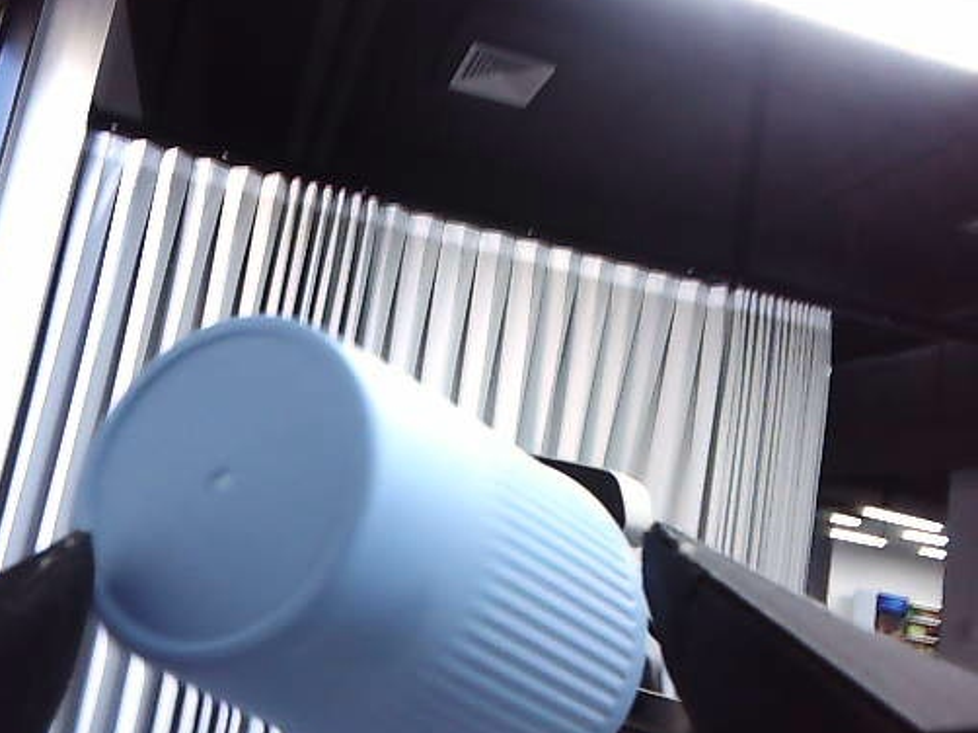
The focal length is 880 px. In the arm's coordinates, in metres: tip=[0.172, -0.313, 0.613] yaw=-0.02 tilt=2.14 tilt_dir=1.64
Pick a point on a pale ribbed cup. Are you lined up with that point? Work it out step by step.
Pale ribbed cup: at (375, 570)
Going straight down, the gripper lands at: (348, 700)
Gap right in the image ≈ 0.001 m
Gap up in the image ≈ -0.015 m (measured in the arm's xy plane; from this camera angle, the point appears above the landing spot)
Image right, in the arm's axes = (cos(yaw), sin(yaw)) = (cos(-0.02), sin(-0.02)) = (1.000, -0.020)
Image up, in the arm's axes = (-sin(yaw), cos(yaw)) = (0.020, 1.000)
Move = gap right × image right + gap up × image up = 0.001 × (1.000, -0.020) + (-0.015) × (0.020, 1.000) = (0.001, -0.015) m
Target = tip + move = (0.172, -0.313) + (0.001, -0.015) = (0.173, -0.328) m
Length of the move = √(0.001² + (-0.015)²) = 0.015 m
Lined up (within 0.02 m)? 0.015 < 0.02, so yes
